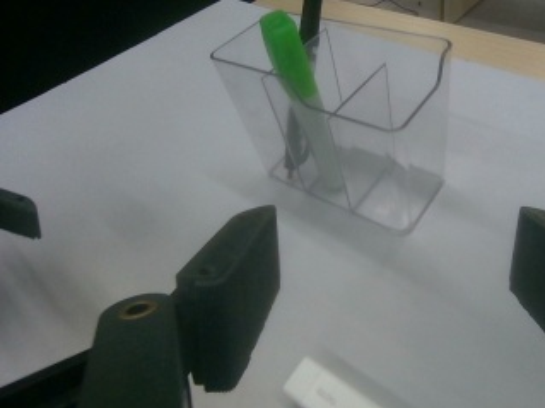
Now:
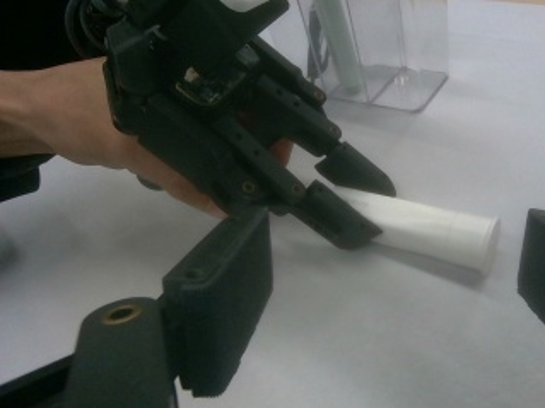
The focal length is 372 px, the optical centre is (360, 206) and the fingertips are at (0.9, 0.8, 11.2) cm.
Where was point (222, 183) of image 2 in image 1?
out of view
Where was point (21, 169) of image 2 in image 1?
out of view
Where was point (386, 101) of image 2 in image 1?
[371, 213]
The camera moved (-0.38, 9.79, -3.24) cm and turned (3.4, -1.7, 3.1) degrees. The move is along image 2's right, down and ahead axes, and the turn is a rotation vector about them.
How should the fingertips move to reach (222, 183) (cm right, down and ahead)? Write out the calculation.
In image 1: out of view, so can't triangulate
Estimated depth ≈ 15.4 cm
Right of the camera = (x − centre x) × depth / focal length = (222 − 360) × 15.4 / 372 = -5.7 cm
Down from the camera = (y − centre y) × depth / focal length = (183 − 206) × 15.4 / 372 = -1.0 cm
From the fingertips = (right, down, depth) − fingertips = (-5.7, -1.0, 15.4) − (0.9, 0.8, 11.2) = (-6.6, -1.8, 4.2) cm
Is that point where the fingertips would close? no
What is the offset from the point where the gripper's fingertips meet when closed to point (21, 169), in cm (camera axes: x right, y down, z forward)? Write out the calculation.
In image 1: out of view, so can't triangulate
Estimated depth ≈ 20.8 cm
Right of the camera ≈ -19.2 cm
Down from the camera ≈ -2.1 cm
From the fingertips = (right, down, depth) − fingertips = (-19.2, -2.1, 20.8) − (0.9, 0.8, 11.2) = (-20.1, -2.9, 9.6) cm
Is that point where the fingertips would close? no
